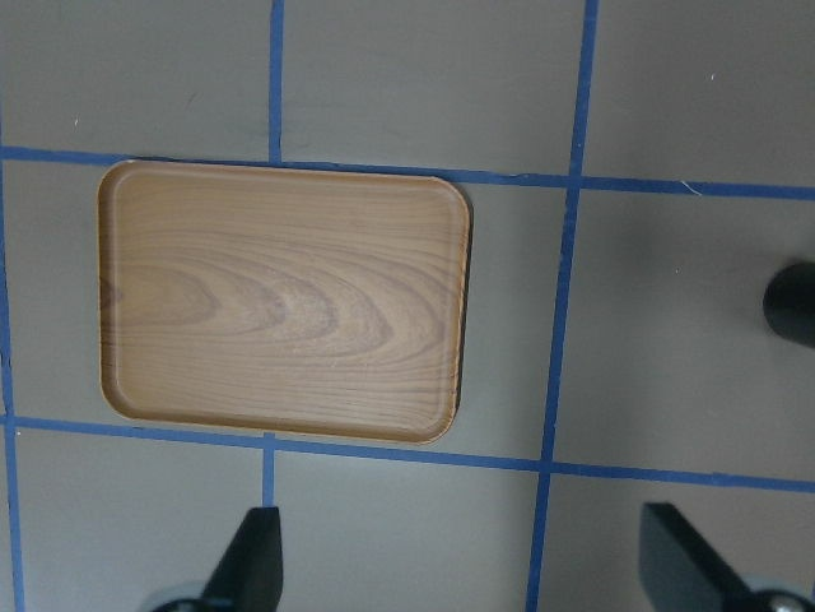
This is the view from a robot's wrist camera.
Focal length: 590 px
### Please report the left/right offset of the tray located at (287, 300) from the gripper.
left 121 mm

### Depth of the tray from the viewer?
504 mm

